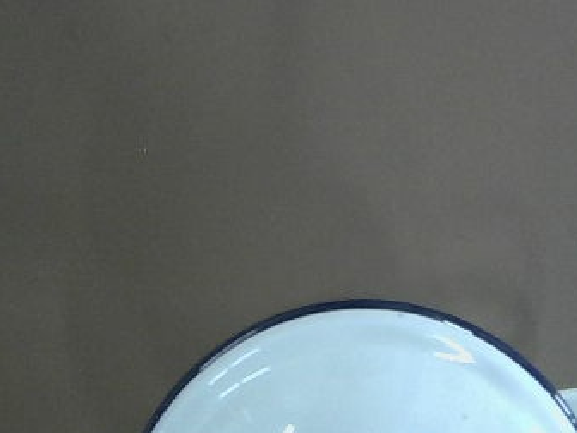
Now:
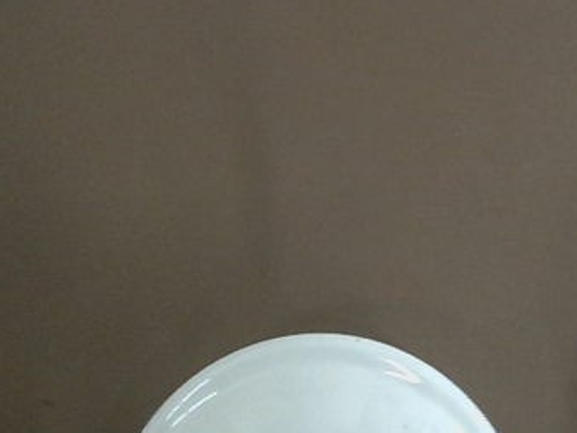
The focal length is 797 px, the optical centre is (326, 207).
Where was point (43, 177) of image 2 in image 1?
out of view
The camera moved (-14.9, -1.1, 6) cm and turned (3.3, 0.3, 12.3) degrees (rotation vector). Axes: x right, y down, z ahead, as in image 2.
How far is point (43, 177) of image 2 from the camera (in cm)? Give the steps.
Same point in image 1: out of view, so can't triangulate
Depth by eye ≈ 22.4 cm
